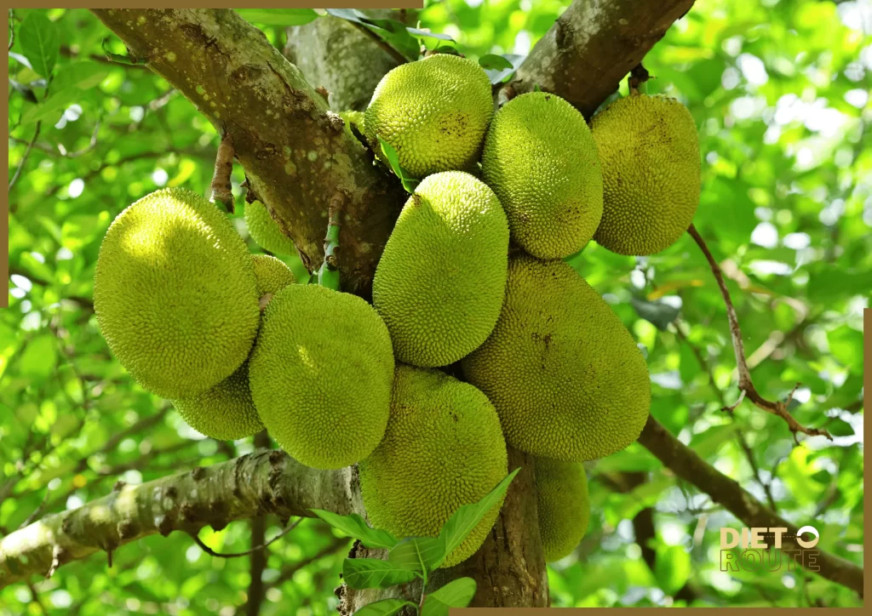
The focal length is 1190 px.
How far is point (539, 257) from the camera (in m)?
2.088
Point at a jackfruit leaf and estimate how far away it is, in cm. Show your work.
Location: (471, 516)
Endpoints: (436, 566), (519, 468)
Span in pixels = √((519 - 436)² + (566 - 468)²) = 128 px
Actual span ≈ 18.2 cm
Depth = focal length × actual span / span in pixels = 1190 × 18.2 / 128 = 169.2 cm
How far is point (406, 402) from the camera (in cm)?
190.3
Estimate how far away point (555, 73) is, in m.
2.225
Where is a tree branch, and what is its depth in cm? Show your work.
Location: (271, 129)
Endpoints: (156, 8), (381, 247)
Span in pixels = √((381 - 156)² + (247 - 8)²) = 328 px
Actual span ≈ 56.0 cm
Depth = focal length × actual span / span in pixels = 1190 × 56.0 / 328 = 203.2 cm
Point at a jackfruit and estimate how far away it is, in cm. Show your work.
Location: (176, 293)
Endpoints: (160, 190), (190, 396)
Span in pixels = √((190 - 160)² + (396 - 190)²) = 208 px
Actual span ≈ 32.3 cm
Depth = focal length × actual span / span in pixels = 1190 × 32.3 / 208 = 184.8 cm
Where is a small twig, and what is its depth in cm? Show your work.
Location: (741, 360)
Endpoints: (687, 229), (794, 438)
Span in pixels = √((794 - 687)² + (438 - 229)²) = 235 px
Actual span ≈ 43.6 cm
Depth = focal length × actual span / span in pixels = 1190 × 43.6 / 235 = 220.8 cm
